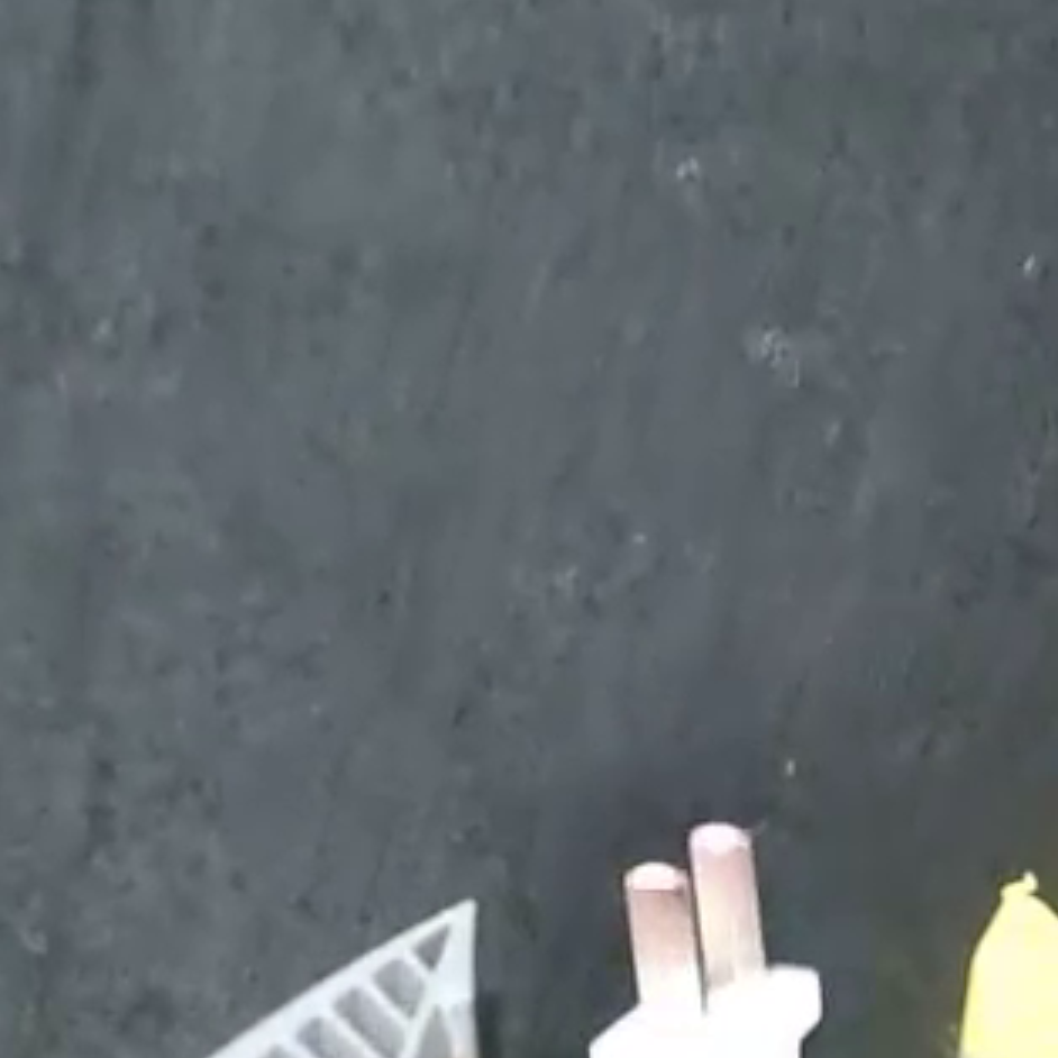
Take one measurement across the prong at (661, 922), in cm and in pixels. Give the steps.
Real span ~ 1.4 cm
Edge pixels: (654, 863), (672, 1010)
Apparent span = sqrt((672 - 654)**2 + (1010 - 863)**2) = 148 px
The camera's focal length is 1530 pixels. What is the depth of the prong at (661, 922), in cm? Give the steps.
Distance from the camera = focal length * real span / apparent span = 1530 * 1.4 / 148 = 14.5 cm
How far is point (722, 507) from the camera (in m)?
0.15
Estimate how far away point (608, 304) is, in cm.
14.8
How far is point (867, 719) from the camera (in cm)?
15.1
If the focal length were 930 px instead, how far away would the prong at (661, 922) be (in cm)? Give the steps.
Distance from the camera = focal length * real span / apparent span = 930 * 1.4 / 148 = 8.8 cm
